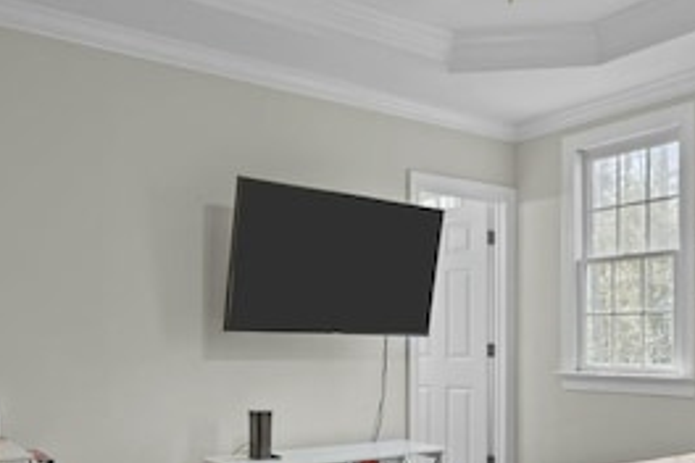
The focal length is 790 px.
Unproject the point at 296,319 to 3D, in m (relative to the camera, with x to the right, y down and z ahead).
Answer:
(-0.25, 0.45, 3.90)

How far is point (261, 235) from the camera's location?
3812 mm

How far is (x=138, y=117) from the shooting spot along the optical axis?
3.83 meters

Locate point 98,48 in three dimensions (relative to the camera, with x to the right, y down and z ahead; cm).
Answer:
(-112, -80, 377)

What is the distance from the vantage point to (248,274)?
3772 millimetres

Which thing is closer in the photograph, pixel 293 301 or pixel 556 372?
pixel 293 301

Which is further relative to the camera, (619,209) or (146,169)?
(619,209)

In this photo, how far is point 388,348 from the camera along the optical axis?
4469 mm

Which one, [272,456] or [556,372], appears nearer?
[272,456]

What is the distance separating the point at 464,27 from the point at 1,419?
2.87 meters

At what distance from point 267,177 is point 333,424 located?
1.37 m

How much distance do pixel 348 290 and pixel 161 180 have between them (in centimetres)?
107

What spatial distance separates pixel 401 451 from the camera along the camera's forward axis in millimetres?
3969

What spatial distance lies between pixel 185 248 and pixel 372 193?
117 cm

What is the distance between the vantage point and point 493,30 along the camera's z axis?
4166 millimetres

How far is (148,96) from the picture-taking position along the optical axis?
3875 mm

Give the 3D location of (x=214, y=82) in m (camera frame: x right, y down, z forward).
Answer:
(-0.65, -0.71, 4.07)

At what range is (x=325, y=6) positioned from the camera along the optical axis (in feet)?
12.6

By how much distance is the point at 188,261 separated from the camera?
3.86m

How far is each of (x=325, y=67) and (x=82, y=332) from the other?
182cm

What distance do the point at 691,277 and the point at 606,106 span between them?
3.74 ft
